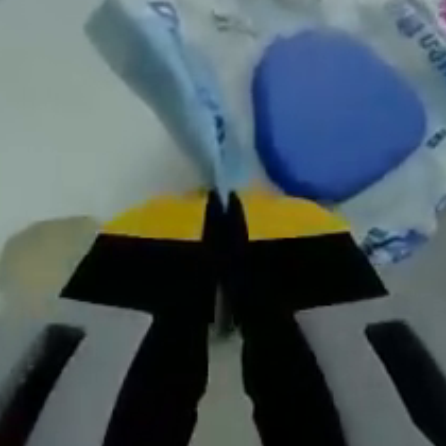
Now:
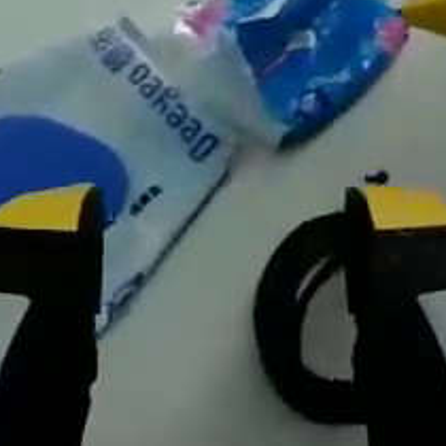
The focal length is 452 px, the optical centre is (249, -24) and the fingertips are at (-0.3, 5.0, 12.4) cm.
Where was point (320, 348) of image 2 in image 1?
out of view
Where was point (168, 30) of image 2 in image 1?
[433, 13]
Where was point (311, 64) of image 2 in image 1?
out of view
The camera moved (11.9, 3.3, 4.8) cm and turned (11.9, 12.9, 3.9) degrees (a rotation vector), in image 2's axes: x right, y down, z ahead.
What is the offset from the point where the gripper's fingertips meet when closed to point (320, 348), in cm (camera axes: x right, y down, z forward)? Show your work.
Same point in image 1: out of view, so can't triangulate
Depth ≈ 15.5 cm
Right of the camera ≈ 3.3 cm
Down from the camera ≈ 17.3 cm
Offset = (right, down, depth) − fingertips = (3.3, 17.3, 15.5) − (-0.3, 5.0, 12.4) = (3.6, 12.3, 3.1) cm
Between the fingers? no
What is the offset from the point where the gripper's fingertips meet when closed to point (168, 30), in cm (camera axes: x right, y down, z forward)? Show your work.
Same point in image 1: (433, 13)
Lens distortion: too large to triangulate
Depth ≈ 26.4 cm
Right of the camera = (x − centre x) × depth ÷ focal length = (168 − 249) × 26.4 ÷ 452 = -4.7 cm
Down from the camera = (y − centre y) × depth ÷ focal length = (30 − (-24)) × 26.4 ÷ 452 = 3.2 cm
Offset = (right, down, depth) − fingertips = (-4.7, 3.2, 26.4) − (-0.3, 5.0, 12.4) = (-4.4, -1.8, 14.0) cm
Between the fingers? no
